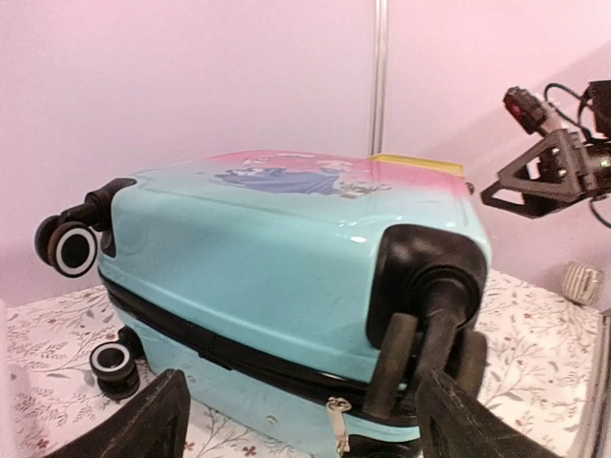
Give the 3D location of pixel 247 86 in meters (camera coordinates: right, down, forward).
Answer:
(-0.113, -0.284, 0.621)

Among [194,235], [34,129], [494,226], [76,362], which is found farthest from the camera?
[494,226]

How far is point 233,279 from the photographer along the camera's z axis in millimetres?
220

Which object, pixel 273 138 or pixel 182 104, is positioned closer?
pixel 182 104

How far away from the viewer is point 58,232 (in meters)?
0.24

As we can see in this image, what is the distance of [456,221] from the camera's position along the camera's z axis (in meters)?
0.21

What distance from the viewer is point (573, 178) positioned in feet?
0.72

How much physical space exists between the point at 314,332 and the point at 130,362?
24.1 centimetres

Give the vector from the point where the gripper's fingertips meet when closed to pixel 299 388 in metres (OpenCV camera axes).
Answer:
(-0.003, 0.066, 0.120)

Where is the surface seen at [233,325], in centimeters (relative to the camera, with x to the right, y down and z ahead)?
(-5.1, 7.4, 22.7)

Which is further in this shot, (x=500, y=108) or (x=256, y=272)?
(x=500, y=108)

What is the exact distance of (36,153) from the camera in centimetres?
40.1

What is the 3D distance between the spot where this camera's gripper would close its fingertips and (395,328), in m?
0.06

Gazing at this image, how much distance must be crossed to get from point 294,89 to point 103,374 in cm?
65.6

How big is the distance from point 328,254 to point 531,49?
2.326ft

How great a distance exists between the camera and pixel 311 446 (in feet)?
0.84

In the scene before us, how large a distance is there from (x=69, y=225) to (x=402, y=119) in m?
0.82

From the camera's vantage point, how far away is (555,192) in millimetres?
229

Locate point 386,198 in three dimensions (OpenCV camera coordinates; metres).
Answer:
(0.070, -0.022, 0.266)

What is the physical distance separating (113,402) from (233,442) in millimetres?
151

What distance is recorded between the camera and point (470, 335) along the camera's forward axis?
0.14m

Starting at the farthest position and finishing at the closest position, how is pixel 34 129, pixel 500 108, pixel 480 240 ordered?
pixel 500 108 → pixel 34 129 → pixel 480 240

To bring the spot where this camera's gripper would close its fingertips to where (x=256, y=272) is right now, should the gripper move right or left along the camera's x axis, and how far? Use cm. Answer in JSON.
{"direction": "left", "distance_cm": 3.1}

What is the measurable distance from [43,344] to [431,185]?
56.8 cm

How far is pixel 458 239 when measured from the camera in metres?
0.18

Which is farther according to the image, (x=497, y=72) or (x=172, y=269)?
(x=497, y=72)

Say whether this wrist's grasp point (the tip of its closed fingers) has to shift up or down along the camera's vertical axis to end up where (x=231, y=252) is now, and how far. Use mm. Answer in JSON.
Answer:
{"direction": "up", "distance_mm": 33}
